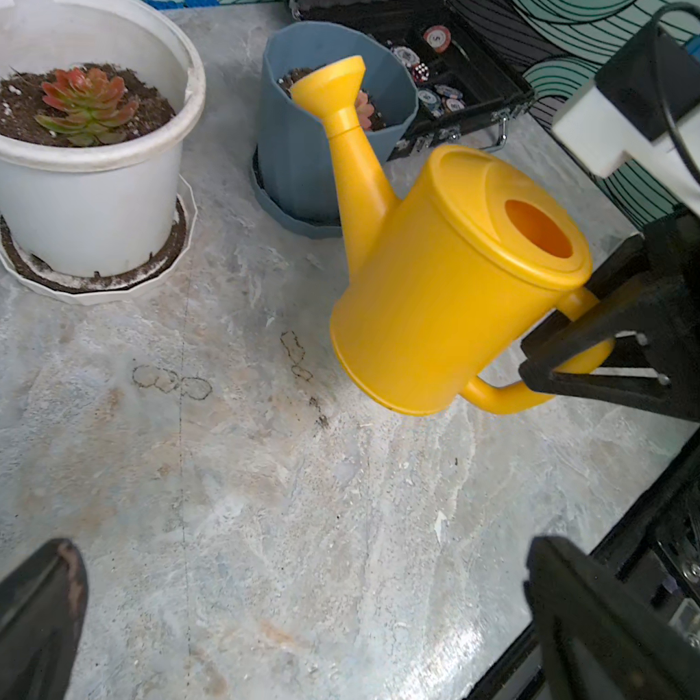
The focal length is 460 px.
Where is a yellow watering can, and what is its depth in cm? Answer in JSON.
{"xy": [467, 258], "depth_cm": 20.7}
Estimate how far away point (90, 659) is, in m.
0.265
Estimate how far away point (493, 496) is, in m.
0.381
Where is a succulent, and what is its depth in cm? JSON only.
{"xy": [83, 92], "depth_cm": 31.6}
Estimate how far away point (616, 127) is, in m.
0.185
